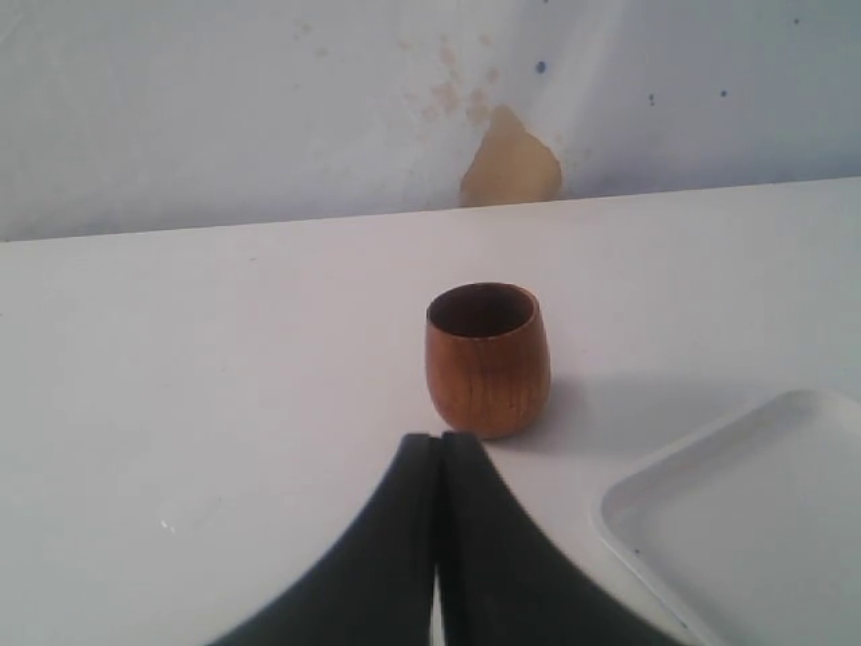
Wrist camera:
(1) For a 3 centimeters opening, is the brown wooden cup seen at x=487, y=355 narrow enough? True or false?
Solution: false
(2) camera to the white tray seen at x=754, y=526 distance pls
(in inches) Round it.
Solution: approximately 13 inches
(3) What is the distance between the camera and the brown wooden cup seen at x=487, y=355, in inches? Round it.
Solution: approximately 14 inches
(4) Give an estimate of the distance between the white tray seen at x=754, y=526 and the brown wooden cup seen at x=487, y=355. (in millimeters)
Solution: approximately 151 millimeters
